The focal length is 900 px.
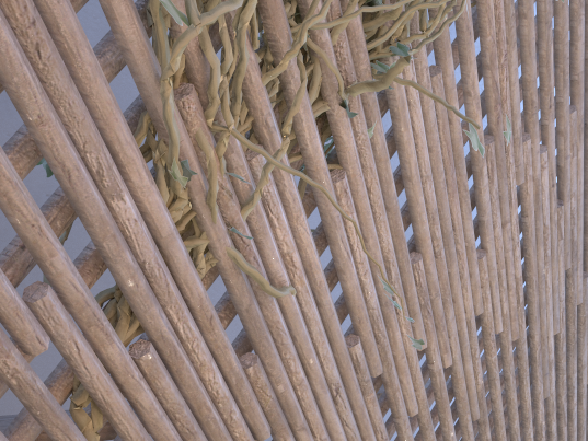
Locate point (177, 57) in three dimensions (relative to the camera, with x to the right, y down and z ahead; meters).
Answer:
(-0.12, -0.16, 1.19)

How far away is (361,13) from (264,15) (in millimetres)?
231

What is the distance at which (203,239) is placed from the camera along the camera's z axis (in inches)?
53.5

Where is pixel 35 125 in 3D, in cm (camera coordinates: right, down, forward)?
(-26, -8, 110)

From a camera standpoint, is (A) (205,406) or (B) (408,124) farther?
(B) (408,124)

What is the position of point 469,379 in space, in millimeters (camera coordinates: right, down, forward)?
(409, 338, 2193)

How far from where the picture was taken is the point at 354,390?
1.74 m

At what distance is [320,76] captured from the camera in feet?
4.97

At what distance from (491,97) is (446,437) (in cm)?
72

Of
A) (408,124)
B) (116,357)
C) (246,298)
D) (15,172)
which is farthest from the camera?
(408,124)

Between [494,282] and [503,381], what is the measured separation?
0.47 m

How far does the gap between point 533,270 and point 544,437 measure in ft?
2.19

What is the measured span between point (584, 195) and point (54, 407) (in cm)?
186

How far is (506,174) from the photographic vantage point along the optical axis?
2.11 metres

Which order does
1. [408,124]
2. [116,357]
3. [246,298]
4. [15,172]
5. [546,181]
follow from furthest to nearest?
1. [546,181]
2. [408,124]
3. [246,298]
4. [116,357]
5. [15,172]

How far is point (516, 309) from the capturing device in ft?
7.66

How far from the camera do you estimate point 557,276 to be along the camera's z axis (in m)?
2.53

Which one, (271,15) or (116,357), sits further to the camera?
(271,15)

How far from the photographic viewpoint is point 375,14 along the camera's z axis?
5.30ft

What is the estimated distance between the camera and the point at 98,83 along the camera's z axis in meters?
1.16

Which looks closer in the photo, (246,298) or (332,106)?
(246,298)

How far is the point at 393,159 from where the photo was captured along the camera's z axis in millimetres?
4052

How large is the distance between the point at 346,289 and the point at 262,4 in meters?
0.47
